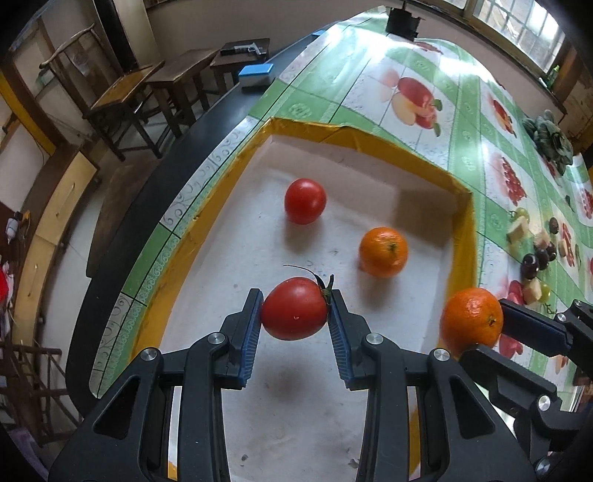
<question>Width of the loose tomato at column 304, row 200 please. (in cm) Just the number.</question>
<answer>3.0</answer>
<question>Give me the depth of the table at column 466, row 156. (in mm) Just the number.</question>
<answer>216</answer>
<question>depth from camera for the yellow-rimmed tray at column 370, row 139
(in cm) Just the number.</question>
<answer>15.5</answer>
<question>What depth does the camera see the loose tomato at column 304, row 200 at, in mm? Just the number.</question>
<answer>154</answer>
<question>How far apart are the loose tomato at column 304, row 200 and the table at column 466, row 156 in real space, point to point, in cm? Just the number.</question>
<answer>23.8</answer>
